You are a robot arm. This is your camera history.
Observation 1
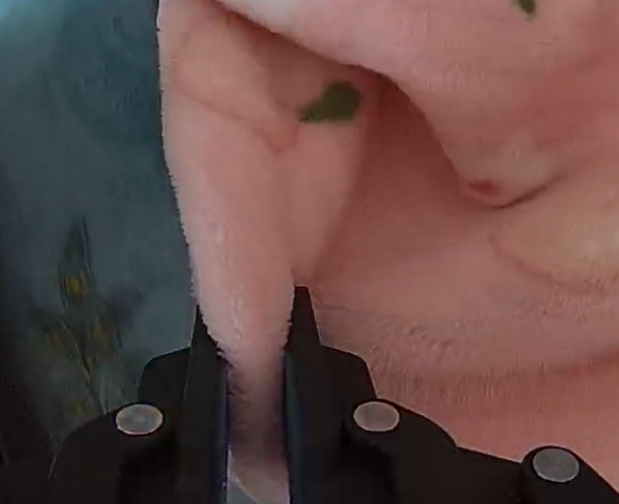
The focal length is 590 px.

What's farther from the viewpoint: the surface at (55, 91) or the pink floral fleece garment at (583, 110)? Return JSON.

{"estimate": "surface at (55, 91)"}

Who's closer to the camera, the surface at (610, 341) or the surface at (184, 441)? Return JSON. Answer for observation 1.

{"estimate": "surface at (184, 441)"}

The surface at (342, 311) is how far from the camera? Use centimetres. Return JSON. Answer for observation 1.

{"estimate_cm": 14.2}

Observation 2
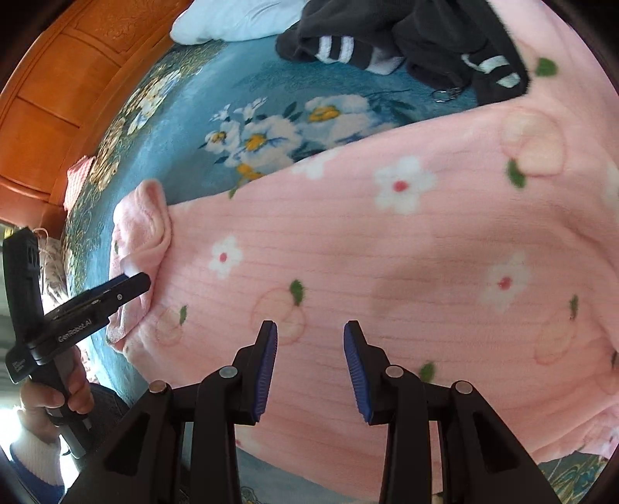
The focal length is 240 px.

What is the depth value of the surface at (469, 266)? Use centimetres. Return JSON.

{"estimate_cm": 11.8}

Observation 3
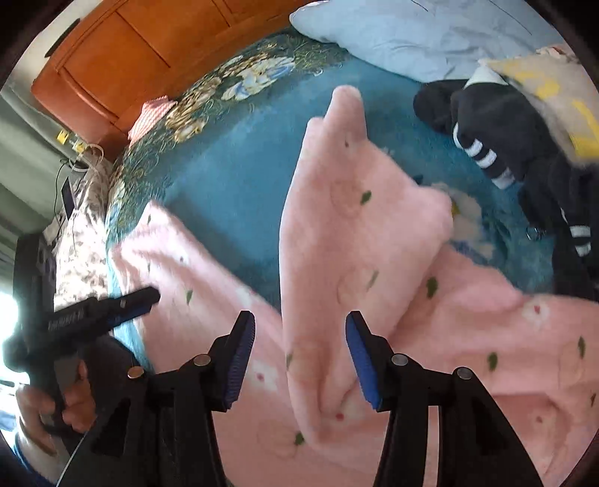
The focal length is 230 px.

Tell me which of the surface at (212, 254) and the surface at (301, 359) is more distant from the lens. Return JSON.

{"estimate": "surface at (212, 254)"}

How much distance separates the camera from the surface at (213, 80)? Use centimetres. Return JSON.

{"estimate_cm": 52.7}

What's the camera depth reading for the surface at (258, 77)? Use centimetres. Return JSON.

{"estimate_cm": 43.7}

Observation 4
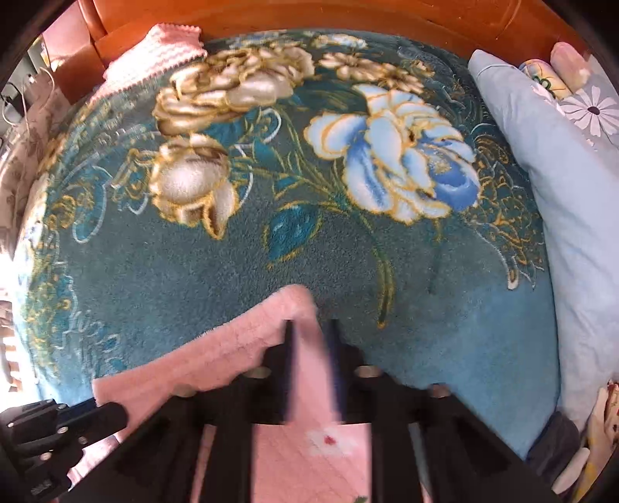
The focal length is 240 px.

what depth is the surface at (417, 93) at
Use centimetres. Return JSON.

{"estimate_cm": 23.7}

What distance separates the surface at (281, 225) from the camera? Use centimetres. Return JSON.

{"estimate_cm": 17.8}

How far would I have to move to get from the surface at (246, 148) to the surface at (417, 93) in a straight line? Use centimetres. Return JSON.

{"estimate_cm": 24.8}

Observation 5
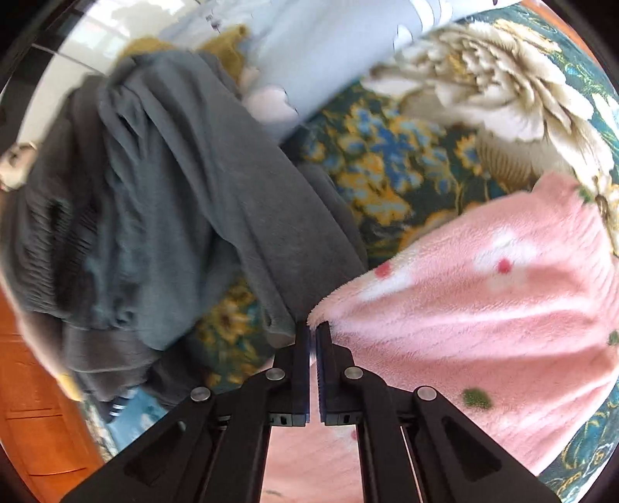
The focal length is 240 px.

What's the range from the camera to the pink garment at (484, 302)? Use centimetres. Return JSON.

{"estimate_cm": 10.2}

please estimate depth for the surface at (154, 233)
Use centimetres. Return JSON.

{"estimate_cm": 15.5}

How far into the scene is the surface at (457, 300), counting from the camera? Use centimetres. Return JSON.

{"estimate_cm": 10.7}

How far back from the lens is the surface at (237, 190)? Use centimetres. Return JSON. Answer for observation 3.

{"estimate_cm": 31.1}

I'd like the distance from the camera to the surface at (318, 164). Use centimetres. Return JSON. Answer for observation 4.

{"estimate_cm": 19.5}

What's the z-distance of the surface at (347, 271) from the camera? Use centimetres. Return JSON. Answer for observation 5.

{"estimate_cm": 13.6}

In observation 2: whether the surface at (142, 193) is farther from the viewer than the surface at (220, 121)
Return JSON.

{"estimate": false}

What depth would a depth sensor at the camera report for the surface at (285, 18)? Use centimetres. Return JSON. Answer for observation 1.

{"estimate_cm": 14.1}

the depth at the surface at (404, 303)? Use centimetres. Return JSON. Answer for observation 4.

{"estimate_cm": 16.5}

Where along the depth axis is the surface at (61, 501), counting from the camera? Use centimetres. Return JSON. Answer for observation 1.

{"estimate_cm": 6.2}

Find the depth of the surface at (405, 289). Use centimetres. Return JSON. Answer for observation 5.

{"estimate_cm": 11.1}

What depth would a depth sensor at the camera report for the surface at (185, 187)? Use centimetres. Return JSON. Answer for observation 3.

{"estimate_cm": 36.4}

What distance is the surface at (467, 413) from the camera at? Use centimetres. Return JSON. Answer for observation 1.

{"estimate_cm": 14.0}

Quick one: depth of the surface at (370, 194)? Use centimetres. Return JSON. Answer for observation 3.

{"estimate_cm": 22.1}

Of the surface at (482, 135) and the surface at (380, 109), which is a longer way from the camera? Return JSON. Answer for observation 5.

{"estimate": "surface at (380, 109)"}

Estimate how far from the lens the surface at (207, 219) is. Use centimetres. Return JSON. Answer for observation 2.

{"estimate_cm": 19.8}

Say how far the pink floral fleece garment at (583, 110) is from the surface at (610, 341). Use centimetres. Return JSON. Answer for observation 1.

{"estimate_cm": 5.9}

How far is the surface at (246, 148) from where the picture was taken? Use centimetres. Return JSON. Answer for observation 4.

{"estimate_cm": 19.6}

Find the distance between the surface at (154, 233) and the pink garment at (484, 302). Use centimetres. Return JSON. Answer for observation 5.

{"estimate_cm": 22.5}

